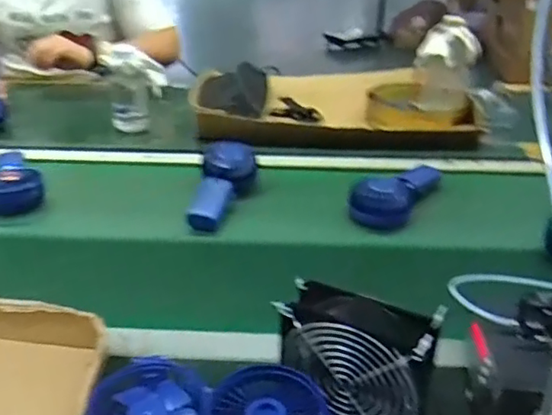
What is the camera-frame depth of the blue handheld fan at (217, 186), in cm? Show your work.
Opposite edges: (236, 142), (210, 232)
True size parallel to the image plane ~ 13.6 cm
Apparent size = sqrt((236 - 210)**2 + (232 - 142)**2) = 94 px
Focal length ~ 580 px
Depth = focal length * true size / apparent size = 580 * 13.6 / 94 = 83.9 cm
